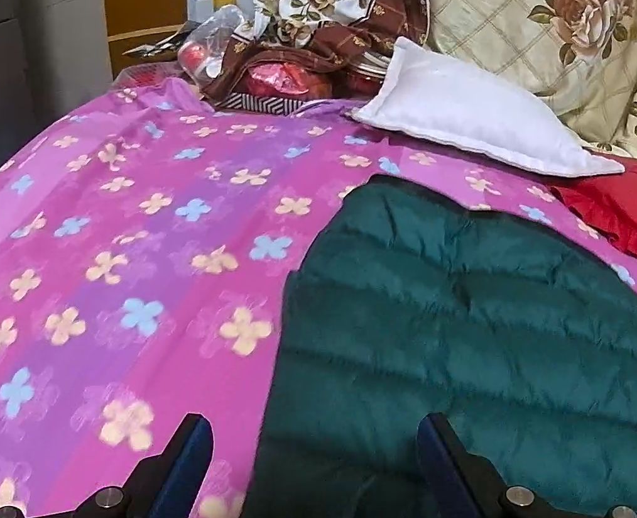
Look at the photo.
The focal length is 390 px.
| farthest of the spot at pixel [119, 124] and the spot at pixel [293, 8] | spot at pixel [293, 8] |
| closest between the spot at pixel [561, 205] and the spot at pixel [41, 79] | spot at pixel [561, 205] |
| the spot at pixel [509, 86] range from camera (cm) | 62 |
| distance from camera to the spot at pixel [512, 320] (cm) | 17 |
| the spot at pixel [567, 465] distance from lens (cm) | 12 |
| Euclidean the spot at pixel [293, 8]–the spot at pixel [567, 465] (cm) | 92 |
